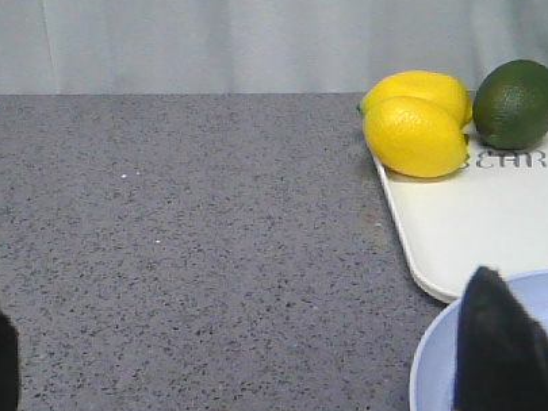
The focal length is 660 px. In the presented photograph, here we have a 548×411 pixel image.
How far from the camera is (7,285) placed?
0.413 meters

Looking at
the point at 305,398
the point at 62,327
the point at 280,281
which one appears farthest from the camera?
the point at 280,281

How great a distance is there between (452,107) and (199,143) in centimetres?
21.7

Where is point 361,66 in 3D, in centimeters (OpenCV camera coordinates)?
(9.1, -14.3, 68.7)

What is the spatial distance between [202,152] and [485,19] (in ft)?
1.042

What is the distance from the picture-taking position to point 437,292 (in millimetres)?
390

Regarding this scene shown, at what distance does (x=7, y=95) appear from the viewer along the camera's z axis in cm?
69.3

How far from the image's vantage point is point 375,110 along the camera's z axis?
0.514 meters

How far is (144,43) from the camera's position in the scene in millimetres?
667

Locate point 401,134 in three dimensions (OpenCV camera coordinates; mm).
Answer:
(95, -53, 497)

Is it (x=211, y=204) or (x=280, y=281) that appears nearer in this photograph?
(x=280, y=281)

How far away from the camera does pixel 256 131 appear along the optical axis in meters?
0.612

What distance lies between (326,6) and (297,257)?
0.318m

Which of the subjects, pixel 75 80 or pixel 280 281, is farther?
pixel 75 80

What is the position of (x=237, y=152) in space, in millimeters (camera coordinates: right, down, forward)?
(-32, -47, 576)

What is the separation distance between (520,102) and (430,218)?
5.45 inches

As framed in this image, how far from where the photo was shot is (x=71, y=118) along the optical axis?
642 mm

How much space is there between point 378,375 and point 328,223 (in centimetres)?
14.7

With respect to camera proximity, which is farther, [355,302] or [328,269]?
[328,269]

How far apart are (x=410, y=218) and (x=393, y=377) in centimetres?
15.8

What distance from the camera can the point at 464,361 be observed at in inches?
4.08

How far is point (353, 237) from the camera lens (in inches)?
18.04

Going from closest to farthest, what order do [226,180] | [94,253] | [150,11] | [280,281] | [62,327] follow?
[62,327]
[280,281]
[94,253]
[226,180]
[150,11]
